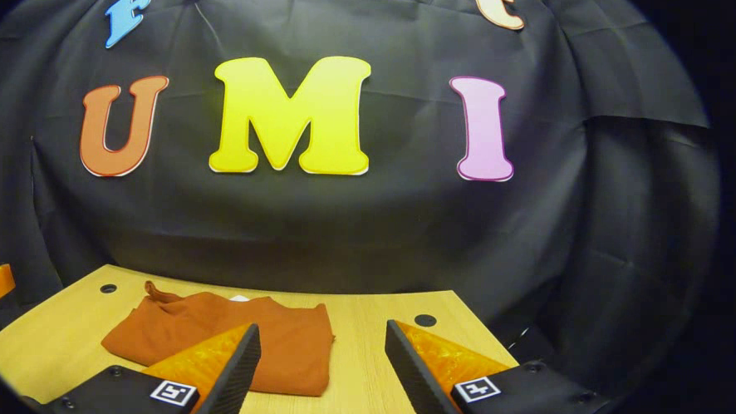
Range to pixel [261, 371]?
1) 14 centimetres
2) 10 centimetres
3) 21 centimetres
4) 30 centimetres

4)

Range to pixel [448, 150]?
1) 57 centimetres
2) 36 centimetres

1)

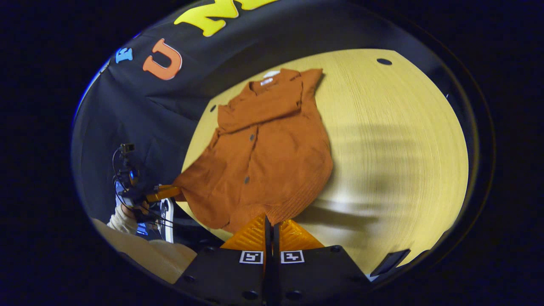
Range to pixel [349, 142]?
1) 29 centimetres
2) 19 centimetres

2)

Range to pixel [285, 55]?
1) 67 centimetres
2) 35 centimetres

2)

